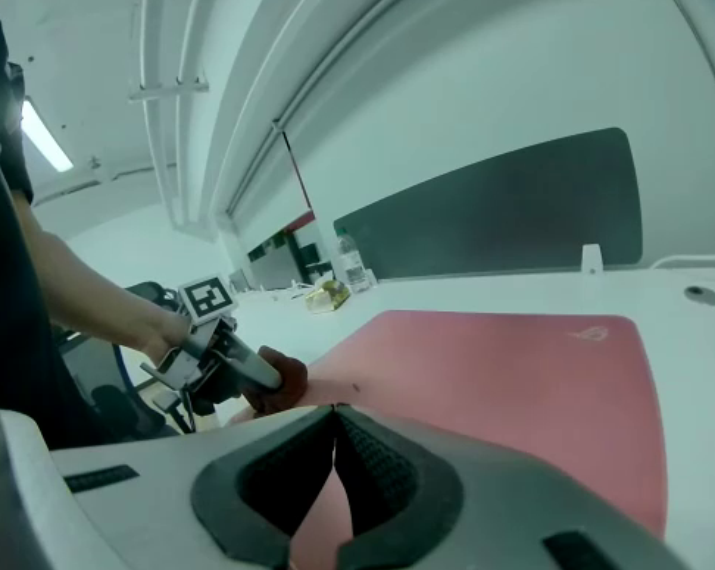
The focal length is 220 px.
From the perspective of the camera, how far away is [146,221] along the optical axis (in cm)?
243.9

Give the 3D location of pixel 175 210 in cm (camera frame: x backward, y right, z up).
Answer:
(-237.0, -242.4, 103.2)

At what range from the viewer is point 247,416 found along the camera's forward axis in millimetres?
272

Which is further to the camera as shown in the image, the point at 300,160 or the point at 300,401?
the point at 300,160

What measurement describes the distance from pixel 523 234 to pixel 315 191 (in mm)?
1094

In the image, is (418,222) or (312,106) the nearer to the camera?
(418,222)

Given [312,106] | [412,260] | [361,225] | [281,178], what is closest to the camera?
[412,260]

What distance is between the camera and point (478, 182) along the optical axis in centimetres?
41.8

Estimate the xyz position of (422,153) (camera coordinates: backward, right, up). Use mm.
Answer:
(-725, 239, 468)

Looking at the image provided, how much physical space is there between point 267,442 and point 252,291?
205.5cm

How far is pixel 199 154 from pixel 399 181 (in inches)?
74.26

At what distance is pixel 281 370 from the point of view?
0.292m

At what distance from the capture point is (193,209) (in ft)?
8.211

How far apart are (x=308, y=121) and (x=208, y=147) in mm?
1015

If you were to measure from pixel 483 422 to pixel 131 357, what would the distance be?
3.774 m

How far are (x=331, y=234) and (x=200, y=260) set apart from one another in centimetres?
267.9

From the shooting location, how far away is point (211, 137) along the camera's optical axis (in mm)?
1282

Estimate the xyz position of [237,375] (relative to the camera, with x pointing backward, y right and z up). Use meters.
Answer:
(-0.257, -0.158, -0.121)

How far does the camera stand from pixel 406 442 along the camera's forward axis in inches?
2.53

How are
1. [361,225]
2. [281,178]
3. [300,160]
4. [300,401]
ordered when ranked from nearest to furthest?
[300,401] → [361,225] → [300,160] → [281,178]

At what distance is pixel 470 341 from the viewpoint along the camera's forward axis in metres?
0.298

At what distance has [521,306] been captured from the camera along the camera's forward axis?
33.0 cm

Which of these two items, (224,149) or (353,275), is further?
(224,149)
